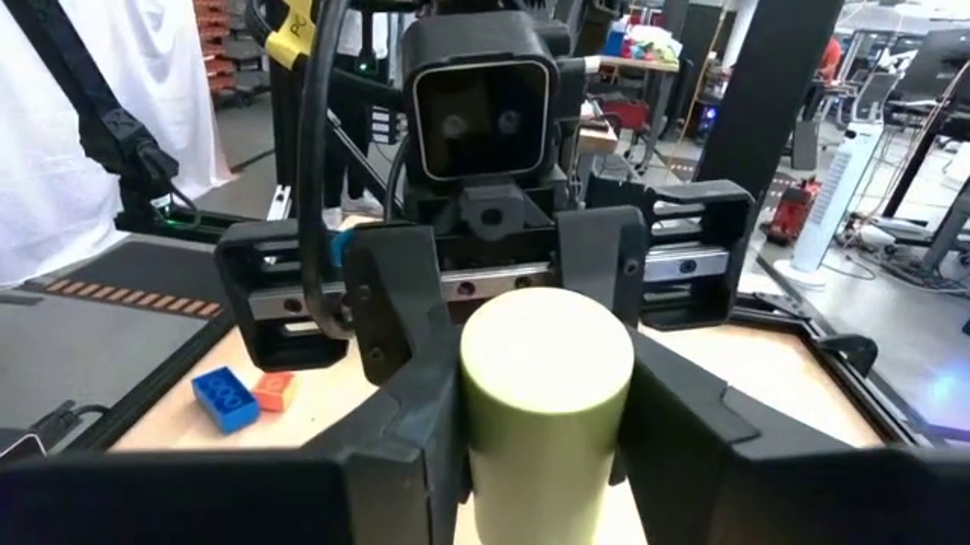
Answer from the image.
- the blue block near (223,395) left-right relation to gripper: left
- gripper-frame in-plane fingertip move to the yellow-green cylinder near (547,345) (cm): right 0.0 / up 1.5
- the blue block near (223,395) along-axis offset from fingertips (cm): 27.3
